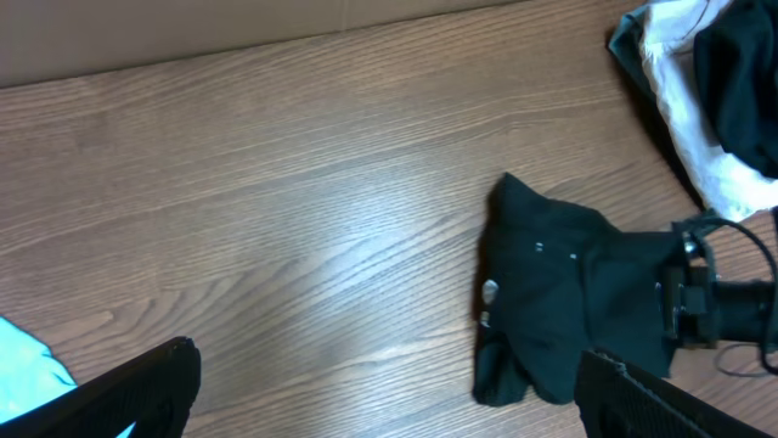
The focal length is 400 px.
**Question:** gap between jaw tips and the black cloth at x=571, y=268? In millimetres, please. Roughly is fine. Digits only.
**Answer:** 368

